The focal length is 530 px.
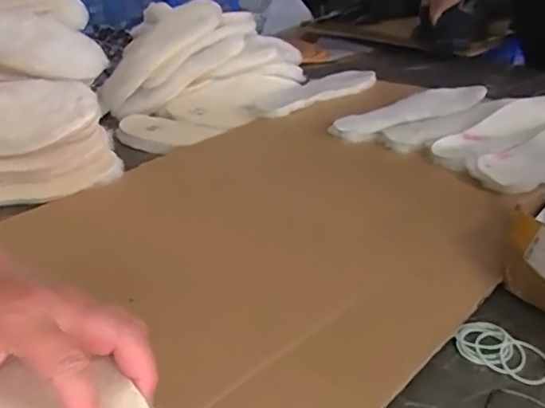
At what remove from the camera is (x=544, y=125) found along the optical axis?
2.461 ft

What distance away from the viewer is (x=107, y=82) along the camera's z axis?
0.981m

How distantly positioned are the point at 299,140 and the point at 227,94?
0.251 metres

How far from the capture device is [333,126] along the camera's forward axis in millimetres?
807

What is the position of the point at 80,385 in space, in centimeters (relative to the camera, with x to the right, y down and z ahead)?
(-9.5, 9.0, 26.0)

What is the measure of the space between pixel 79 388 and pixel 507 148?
2.131ft

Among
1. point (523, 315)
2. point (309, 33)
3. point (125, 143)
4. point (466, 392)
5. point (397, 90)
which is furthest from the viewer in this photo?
point (309, 33)

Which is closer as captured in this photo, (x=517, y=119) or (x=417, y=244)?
(x=417, y=244)

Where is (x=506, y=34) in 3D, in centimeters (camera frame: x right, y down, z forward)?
(59.2, -42.9, 133.5)

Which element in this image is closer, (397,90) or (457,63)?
(397,90)

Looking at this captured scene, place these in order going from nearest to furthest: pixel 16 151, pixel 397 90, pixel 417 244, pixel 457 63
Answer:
pixel 417 244 < pixel 16 151 < pixel 397 90 < pixel 457 63

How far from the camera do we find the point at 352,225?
645 mm

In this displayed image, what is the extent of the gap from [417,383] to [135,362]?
0.232 metres

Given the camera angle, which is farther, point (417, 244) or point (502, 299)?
point (417, 244)

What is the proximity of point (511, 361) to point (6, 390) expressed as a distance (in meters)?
0.365

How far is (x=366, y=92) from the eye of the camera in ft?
3.229

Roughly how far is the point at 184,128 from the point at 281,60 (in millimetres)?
285

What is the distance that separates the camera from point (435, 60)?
118.2 cm

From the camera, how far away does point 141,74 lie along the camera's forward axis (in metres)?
0.946

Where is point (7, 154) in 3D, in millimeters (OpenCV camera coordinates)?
(-329, -61, 654)

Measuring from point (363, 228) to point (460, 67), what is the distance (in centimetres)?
70.0

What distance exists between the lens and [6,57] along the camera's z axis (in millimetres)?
708

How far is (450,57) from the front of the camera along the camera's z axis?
3.945 ft
